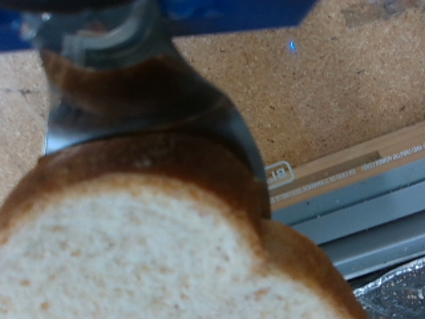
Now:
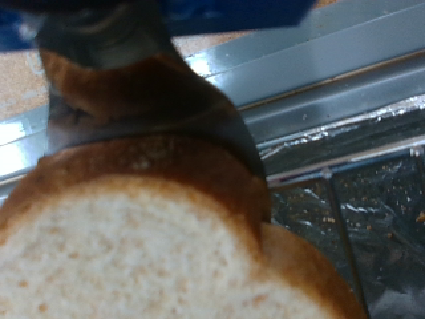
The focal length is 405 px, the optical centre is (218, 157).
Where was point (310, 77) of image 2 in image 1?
[402, 213]
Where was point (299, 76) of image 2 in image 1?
[394, 213]
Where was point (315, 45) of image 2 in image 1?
[404, 191]
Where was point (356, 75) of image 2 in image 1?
out of view
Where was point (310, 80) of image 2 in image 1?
[402, 215]
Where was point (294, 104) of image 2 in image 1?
[395, 238]
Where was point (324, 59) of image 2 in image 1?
[412, 200]
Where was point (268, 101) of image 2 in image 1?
[372, 233]
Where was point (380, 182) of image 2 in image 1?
out of view
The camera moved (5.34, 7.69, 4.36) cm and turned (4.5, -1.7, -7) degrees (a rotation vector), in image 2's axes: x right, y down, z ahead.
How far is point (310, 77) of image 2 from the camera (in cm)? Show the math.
Match in image 1: (402, 213)
Lens distortion: small
Corrected for the turn = (402, 213) rotated by (-4.5, 1.7, 7) degrees = (409, 270)
Shift in y = 270 - 77 = 193 px
Pixels from centre = 270 - 157 = 113 px
Depth = (focal length · move down - pixels from centre · move ahead) / shift = (405 · 7.69 - 113 · 4.36) / 193 = (3114.45 - 492.68) / 193 = 2621.77 / 193 = 13.6 cm
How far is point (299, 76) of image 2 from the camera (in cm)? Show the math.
Match in image 1: (394, 213)
Lens distortion: small
Corrected for the turn = (394, 213) rotated by (-4.5, 1.7, 7) degrees = (401, 269)
Shift in y = 269 - 76 = 193 px
Pixels from centre = 269 - 157 = 112 px
Depth = (focal length · move down - pixels from centre · move ahead) / shift = (405 · 7.69 - 112 · 4.36) / 193 = (3114.45 - 488.32) / 193 = 2626.13 / 193 = 13.6 cm
